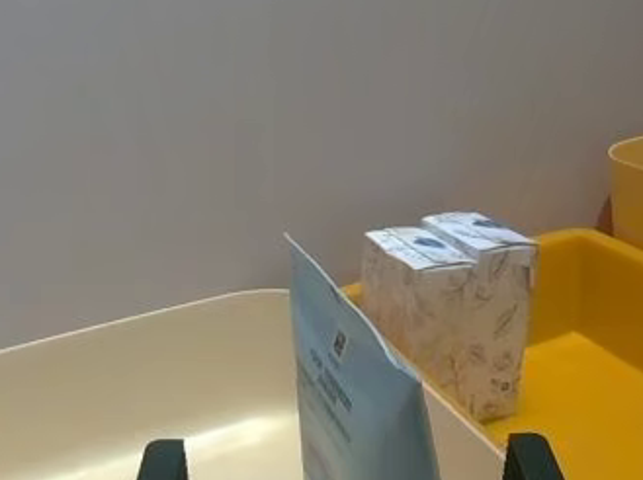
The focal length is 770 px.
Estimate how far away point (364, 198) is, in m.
0.428
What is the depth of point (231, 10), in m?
0.364
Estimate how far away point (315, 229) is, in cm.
42.5
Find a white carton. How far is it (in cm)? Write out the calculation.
Pixel: (493, 324)
Opposite edges: (475, 213), (513, 410)
Size in the image = sqrt((513 - 475)**2 + (410 - 213)**2) = 201 px
Physical size ~ 10.7 cm
Distance = focal length * physical size / size in the image = 770 * 10.7 / 201 = 41.0 cm
